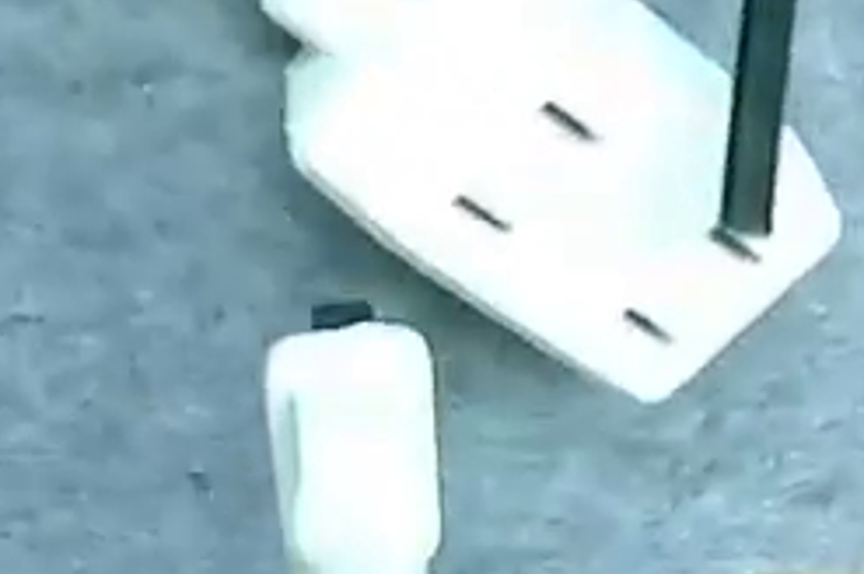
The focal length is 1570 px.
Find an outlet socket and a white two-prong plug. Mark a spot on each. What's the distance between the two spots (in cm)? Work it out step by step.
Outlet socket: at (536, 183), depth ≈ 14.6 cm
White two-prong plug: at (351, 442), depth ≈ 13.8 cm
Gap in the image plane ≈ 2.9 cm
Depth gap = 14.6 - 13.8 = 0.8 cm
Distance = sqrt(gap in the image plane^2 + depth gap^2) = sqrt(2.9^2 + 0.8^2) = 3.0 cm
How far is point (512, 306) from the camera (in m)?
0.15
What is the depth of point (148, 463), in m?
0.18
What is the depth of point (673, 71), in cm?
14.6
